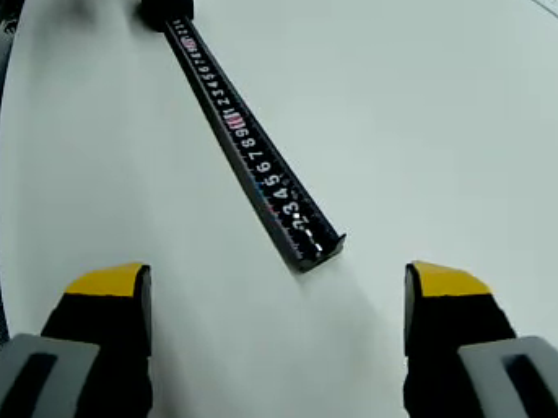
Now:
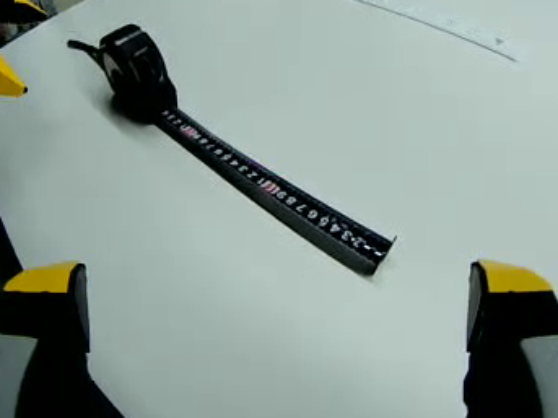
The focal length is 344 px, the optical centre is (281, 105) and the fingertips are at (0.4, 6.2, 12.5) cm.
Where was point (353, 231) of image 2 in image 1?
[301, 206]
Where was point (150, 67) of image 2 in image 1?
out of view
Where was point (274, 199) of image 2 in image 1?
[230, 136]
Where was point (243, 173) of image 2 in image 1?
[214, 97]
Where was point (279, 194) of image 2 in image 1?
[239, 131]
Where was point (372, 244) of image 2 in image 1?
[316, 232]
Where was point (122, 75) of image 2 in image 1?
out of view
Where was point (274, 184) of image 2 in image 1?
[241, 118]
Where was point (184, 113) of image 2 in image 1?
[193, 25]
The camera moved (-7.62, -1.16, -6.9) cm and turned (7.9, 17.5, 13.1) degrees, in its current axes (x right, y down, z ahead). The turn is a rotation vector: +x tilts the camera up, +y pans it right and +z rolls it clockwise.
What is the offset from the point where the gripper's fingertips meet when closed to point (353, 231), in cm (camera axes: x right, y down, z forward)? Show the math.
Same point in image 1: (301, 206)
Lens distortion: small
Without the rotation = (301, 206) rotated by (-7.9, -17.5, -13.1) degrees = (223, 267)
Parallax in x = 223 - 353 = -130 px
Pixels from centre = 223 - 281 = -58 px
Depth = (focal length * move right - pixels from centre * move ahead) / parallax = (344 * (-7.62) - (-58) * (-6.9)) / (-130) = (-2621.28 - 400.2) / (-130) = -3021.48 / (-130) = 23.2 cm
Right of the camera: about 5.2 cm
Down from the camera: about 9.1 cm
From the fingertips = (right, down, depth) - fingertips = (5.2, 9.1, 23.2) - (0.4, 6.2, 12.5) = (4.8, 2.9, 10.7) cm
Is that point where the fingertips would close? no
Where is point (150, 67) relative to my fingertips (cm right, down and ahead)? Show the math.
Same point in image 1: out of view, so can't triangulate
Depth by eye: about 31.1 cm
Right of the camera: about -12.5 cm
Down from the camera: about -3.6 cm
From the fingertips = (right, down, depth) - fingertips = (-12.5, -3.6, 31.1) - (0.4, 6.2, 12.5) = (-12.9, -9.8, 18.6) cm
Is that point where the fingertips would close? no
